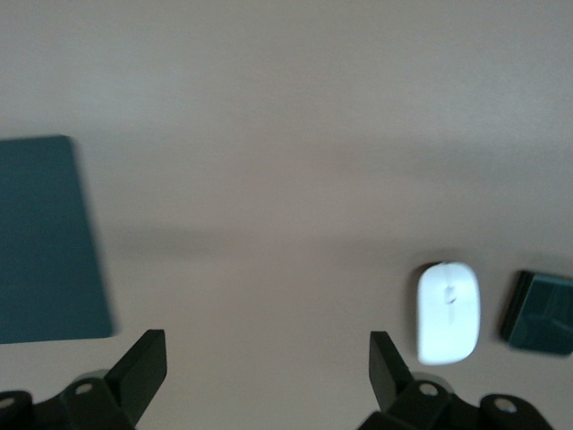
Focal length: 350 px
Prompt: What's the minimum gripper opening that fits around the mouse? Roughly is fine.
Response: approximately 6 centimeters

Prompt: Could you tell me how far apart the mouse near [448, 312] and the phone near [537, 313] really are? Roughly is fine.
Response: approximately 10 centimeters

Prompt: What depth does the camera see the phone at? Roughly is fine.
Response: approximately 35 centimeters

